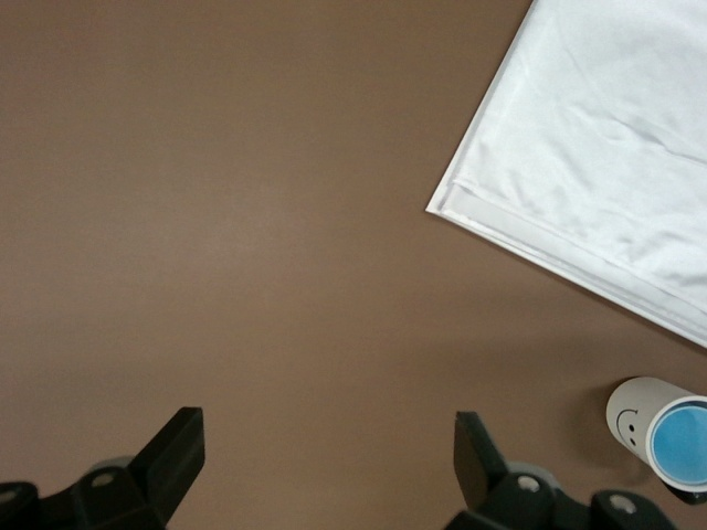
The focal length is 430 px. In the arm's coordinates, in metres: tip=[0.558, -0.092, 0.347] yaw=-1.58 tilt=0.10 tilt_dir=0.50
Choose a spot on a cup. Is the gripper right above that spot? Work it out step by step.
Cup: pixel (656, 419)
Spot straight below the gripper: (363, 320)
Offset right in the image ≈ 0.292 m
Offset up in the image ≈ -0.094 m
Image right, in the arm's axes = (cos(yaw), sin(yaw)) = (cos(-1.58), sin(-1.58)) = (-0.009, -1.000)
Image up, in the arm's axes = (-sin(yaw), cos(yaw)) = (1.000, -0.009)
Move = offset right × image right + offset up × image up = 0.292 × (-0.009, -1.000) + (-0.094) × (1.000, -0.009) = (-0.097, -0.291) m
Target = tip + move = (0.558, -0.092) + (-0.097, -0.291) = (0.461, -0.383) m
Distance to move = √((-0.097)² + (-0.291)²) = 0.307 m
Lined up (within 0.02 m)? 0.307 ≥ 0.02, so no
